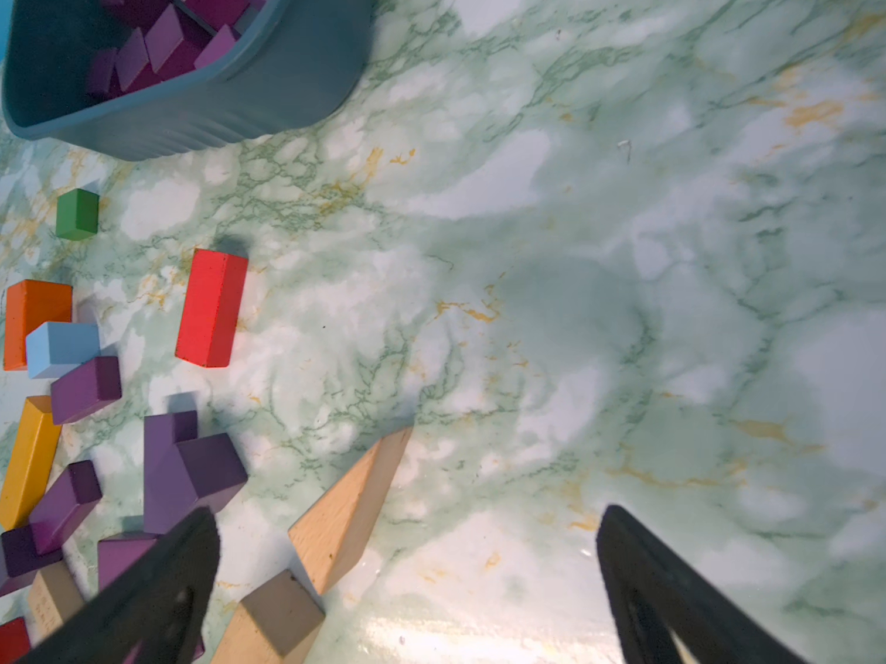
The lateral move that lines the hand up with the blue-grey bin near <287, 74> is 0.049 metres to the left.
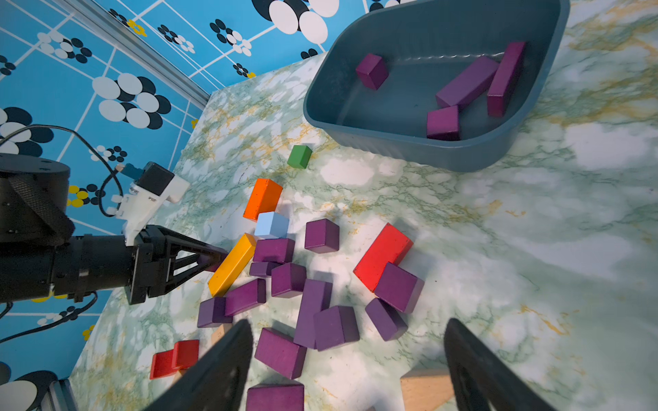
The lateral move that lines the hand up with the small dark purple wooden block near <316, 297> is 0.028 metres to the left.
